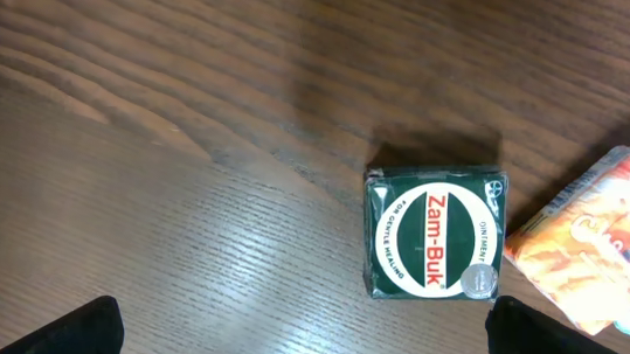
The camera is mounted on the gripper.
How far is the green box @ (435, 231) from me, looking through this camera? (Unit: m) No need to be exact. 0.18 m
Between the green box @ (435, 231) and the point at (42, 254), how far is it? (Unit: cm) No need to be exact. 23 cm
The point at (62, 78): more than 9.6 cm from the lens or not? yes
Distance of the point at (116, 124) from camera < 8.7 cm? no
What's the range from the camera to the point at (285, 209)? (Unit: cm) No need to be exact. 21 cm
